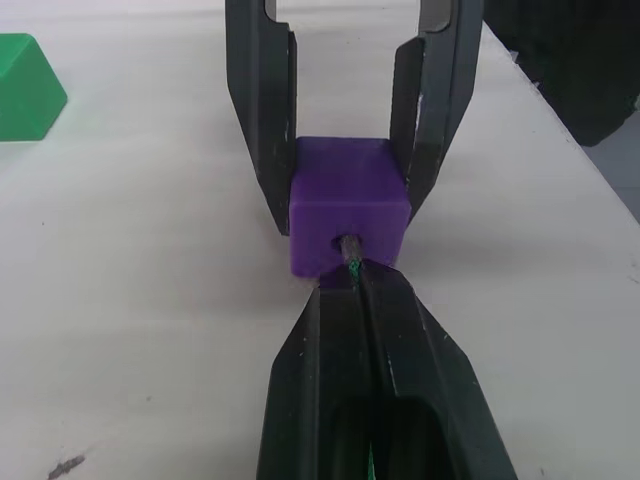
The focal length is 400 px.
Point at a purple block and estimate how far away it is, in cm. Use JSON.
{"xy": [347, 185], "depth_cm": 9.5}
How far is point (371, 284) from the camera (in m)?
0.080
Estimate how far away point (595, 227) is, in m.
0.126
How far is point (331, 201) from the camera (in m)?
0.091
